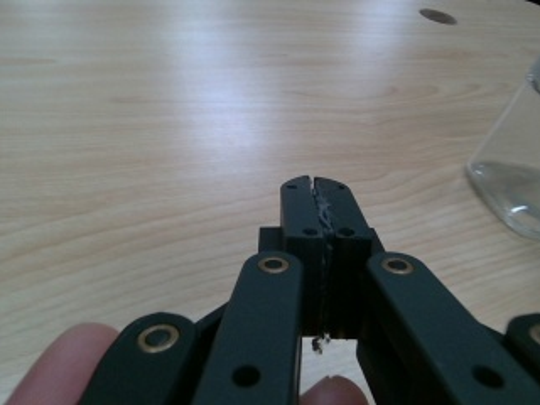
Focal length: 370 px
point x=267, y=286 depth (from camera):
69 millimetres
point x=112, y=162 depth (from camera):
193 millimetres
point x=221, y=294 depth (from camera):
149 millimetres
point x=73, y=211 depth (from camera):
167 millimetres
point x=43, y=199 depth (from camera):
169 millimetres
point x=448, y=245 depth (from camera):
186 millimetres
